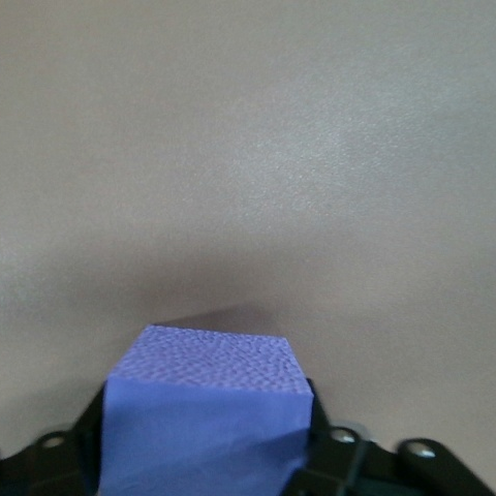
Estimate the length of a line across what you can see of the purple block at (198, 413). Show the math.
Actual span ≈ 5.9 cm
Edges: (105, 409), (309, 419)
Span in the image = √((309 − 105)² + (419 − 409)²) = 204 px
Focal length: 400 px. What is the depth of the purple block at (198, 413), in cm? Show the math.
Distance from the camera = focal length × actual span ÷ span in the image = 400 × 5.9 ÷ 204 = 11.6 cm
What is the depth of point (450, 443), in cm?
17.8
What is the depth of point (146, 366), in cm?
12.6
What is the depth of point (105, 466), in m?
0.113
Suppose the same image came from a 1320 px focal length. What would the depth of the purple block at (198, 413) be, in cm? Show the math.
Distance from the camera = focal length × actual span ÷ span in the image = 1320 × 5.9 ÷ 204 = 38.2 cm
